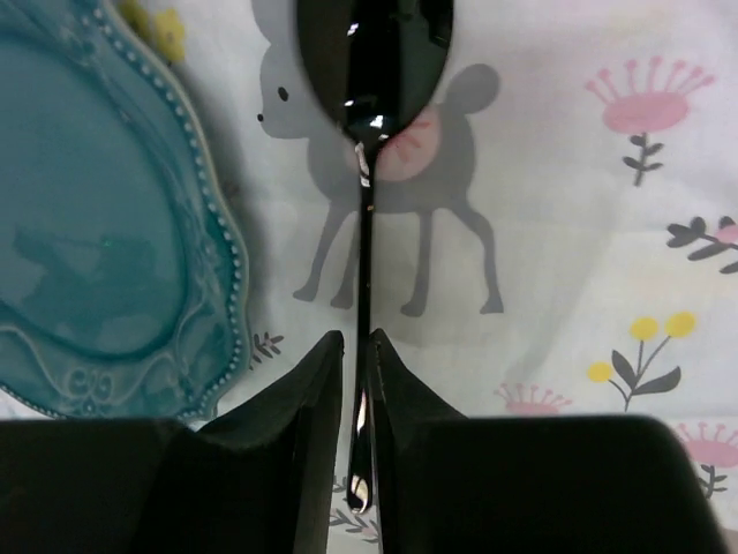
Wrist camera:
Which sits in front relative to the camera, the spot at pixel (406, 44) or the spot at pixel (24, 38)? the spot at pixel (406, 44)
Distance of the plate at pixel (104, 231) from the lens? 6.9 inches
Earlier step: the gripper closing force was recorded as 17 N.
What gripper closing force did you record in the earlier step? The recorded gripper closing force was 17 N.
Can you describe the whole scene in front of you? My black gripper fingers are at the bottom of the view, closed around the handle of a dark, glossy spoon whose bowl points toward the top. Beneath it is a white cloth printed with a grey deer, pink and yellow flowers, and grey leaves. On the left, partly out of view, is a teal plate with a scalloped, beaded rim.
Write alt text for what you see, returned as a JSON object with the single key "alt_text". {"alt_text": "Black gripper fingers holding a dark glossy spoon over a white cloth with a deer and flower print, beside a teal plate with a beaded rim."}
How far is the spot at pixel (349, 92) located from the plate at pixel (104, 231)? 4.5 inches
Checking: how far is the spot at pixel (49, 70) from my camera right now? 5.9 inches
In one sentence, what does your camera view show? A dark, shiny spoon is held between two black gripper fingers above a white cloth printed with a grey deer and flowers, with a teal plate at the left.
